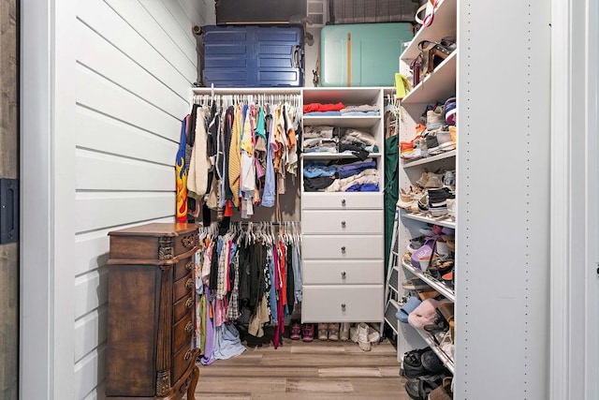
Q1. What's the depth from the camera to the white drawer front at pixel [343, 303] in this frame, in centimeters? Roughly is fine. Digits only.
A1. 250

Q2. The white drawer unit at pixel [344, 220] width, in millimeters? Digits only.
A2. 612

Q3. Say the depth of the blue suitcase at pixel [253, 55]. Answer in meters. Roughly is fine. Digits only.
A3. 2.58

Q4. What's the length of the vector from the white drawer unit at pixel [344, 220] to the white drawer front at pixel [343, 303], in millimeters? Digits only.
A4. 618

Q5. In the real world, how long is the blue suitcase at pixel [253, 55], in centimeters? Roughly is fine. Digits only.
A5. 75

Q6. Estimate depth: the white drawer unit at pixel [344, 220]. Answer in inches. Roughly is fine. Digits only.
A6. 99

